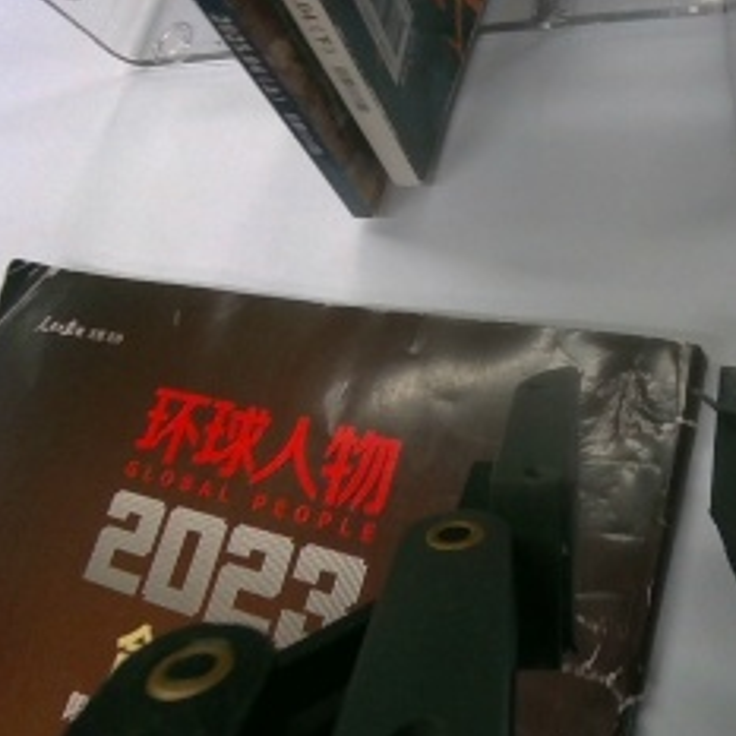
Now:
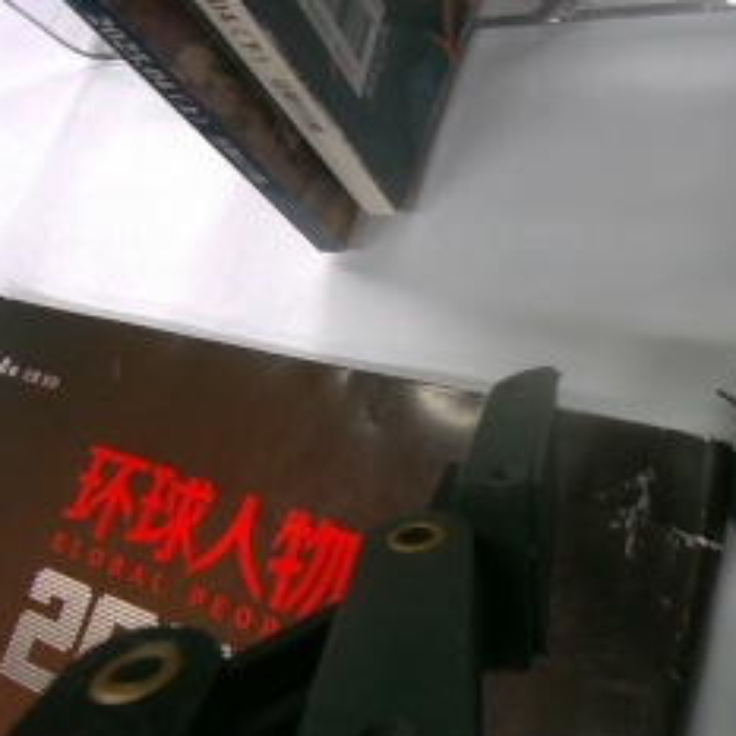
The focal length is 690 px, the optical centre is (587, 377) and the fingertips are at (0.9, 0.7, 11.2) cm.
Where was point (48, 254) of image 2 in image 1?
[103, 232]
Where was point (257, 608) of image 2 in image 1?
[314, 505]
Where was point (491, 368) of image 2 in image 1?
[504, 307]
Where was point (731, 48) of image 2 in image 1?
[691, 47]
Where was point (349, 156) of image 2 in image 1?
[387, 133]
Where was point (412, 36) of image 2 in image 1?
[432, 38]
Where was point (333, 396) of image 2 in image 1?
[371, 335]
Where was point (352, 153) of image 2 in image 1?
[390, 130]
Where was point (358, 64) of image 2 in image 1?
[395, 58]
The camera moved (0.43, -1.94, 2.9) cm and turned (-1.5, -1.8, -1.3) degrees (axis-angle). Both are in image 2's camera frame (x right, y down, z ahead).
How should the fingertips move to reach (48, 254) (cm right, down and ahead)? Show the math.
In image 1: (103, 232)
Lens distortion: small
Corrected for the turn = (103, 232) rotated by (1.5, 1.8, 1.3) degrees = (135, 206)
Parallax in x = 135 - 48 = 87 px
Pixels from centre = 135 - 587 = -452 px
Depth = (focal length * move right - pixels from centre * move ahead) / parallax = (690 * 0.43 - (-452) * 2.9) / 87 = (296.7 - (-1310.8)) / 87 = 1607.5 / 87 = 18.5 cm
Right of the camera = (x - centre x) * depth / focal length = (48 - 587) * 18.5 / 690 = -14.5 cm
Down from the camera = (y - centre y) * depth / focal length = (254 - 377) * 18.5 / 690 = -3.3 cm
From the fingertips = (right, down, depth) - fingertips = (-14.5, -3.3, 18.5) - (0.9, 0.7, 11.2) = (-15.4, -4.0, 7.3) cm
If I closed now, would that point be between the fingertips? no
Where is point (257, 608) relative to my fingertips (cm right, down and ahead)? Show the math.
In image 1: (314, 505)
Lens distortion: small
Corrected for the turn = (314, 505) rotated by (1.5, 1.8, 1.3) degrees = (337, 479)
Parallax in y = 479 - 608 = -129 px
Pixels from centre = 479 - 377 = 102 px
Depth = (focal length * move down - pixels from centre * move ahead) / parallax = (690 * (-1.94) - 102 * 2.9) / (-129) = (-1338.6 - 295.8) / (-129) = -1634.4 / (-129) = 12.7 cm
Right of the camera = (x - centre x) * depth / focal length = (257 - 587) * 12.7 / 690 = -6.1 cm
Down from the camera = (y - centre y) * depth / focal length = (608 - 377) * 12.7 / 690 = 4.3 cm
From the fingertips = (right, down, depth) - fingertips = (-6.1, 4.3, 12.7) - (0.9, 0.7, 11.2) = (-7.0, 3.6, 1.5) cm
If I closed now, would that point be between the fingertips? no
